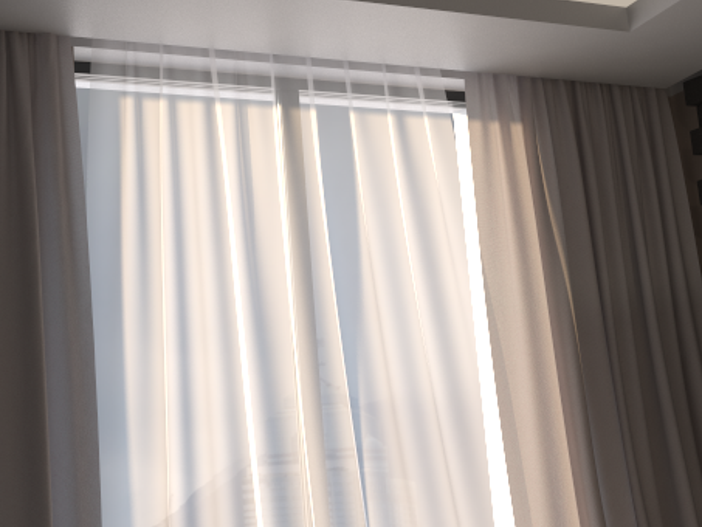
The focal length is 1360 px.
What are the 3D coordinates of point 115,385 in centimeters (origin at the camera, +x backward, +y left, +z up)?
(-416, 71, -36)

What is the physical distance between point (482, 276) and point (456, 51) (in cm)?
80

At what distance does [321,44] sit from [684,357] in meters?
1.87

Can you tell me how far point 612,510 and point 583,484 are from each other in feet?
0.56

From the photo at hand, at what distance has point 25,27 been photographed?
4124 millimetres

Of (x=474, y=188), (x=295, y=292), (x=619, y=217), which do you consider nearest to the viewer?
(x=295, y=292)

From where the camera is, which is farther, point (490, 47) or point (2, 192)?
point (490, 47)

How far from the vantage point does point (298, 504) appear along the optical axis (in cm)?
433

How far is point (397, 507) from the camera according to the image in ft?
14.9

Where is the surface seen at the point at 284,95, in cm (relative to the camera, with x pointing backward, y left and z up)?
(-463, 23, 57)

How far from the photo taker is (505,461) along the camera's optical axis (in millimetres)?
4763

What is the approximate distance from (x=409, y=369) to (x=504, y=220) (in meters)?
0.67

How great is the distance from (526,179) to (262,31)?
120 cm

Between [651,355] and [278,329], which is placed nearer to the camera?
[278,329]

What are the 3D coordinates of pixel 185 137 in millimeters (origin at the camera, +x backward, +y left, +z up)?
(-4379, 532, 407)

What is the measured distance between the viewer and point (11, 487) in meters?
3.84

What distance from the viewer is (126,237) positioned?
14.0ft

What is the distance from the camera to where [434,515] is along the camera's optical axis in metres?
4.61

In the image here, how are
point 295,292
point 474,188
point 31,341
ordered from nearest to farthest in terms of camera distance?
point 31,341 → point 295,292 → point 474,188

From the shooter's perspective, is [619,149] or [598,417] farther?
[619,149]

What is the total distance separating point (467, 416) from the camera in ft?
15.5

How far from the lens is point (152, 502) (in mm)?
4123

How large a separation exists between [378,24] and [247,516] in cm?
159
